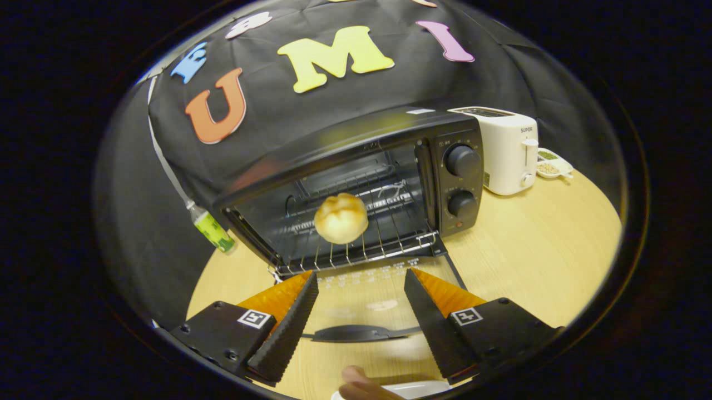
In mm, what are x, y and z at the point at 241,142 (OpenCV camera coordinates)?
(-381, -222, 441)

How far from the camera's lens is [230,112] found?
0.382m

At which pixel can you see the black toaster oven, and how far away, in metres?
(356,189), 0.342 metres

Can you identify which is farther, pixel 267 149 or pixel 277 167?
pixel 267 149

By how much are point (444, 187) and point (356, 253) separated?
135 millimetres

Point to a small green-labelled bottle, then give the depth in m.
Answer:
(213, 228), 0.336 m

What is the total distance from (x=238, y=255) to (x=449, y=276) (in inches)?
17.12

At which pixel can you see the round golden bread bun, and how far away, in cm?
(341, 218), 20.1 cm

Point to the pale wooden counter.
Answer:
(528, 250)

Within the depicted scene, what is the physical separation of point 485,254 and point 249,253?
451 mm

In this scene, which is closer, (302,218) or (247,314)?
(247,314)

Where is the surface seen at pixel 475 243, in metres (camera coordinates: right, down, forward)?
(0.161, 0.064, 0.207)

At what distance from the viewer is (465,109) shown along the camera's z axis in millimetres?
268

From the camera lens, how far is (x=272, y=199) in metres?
0.283

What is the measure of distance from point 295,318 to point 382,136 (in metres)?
0.158

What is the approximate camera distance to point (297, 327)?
0.075 meters

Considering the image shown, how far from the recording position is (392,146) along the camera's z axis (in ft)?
0.452

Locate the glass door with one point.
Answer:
(361,300)

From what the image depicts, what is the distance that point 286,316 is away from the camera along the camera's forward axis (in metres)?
0.071

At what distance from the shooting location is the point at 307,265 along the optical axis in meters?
0.220

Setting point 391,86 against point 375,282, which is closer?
point 375,282

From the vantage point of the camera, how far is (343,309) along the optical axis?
188mm

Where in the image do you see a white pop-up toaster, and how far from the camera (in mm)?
[503, 150], 186 mm
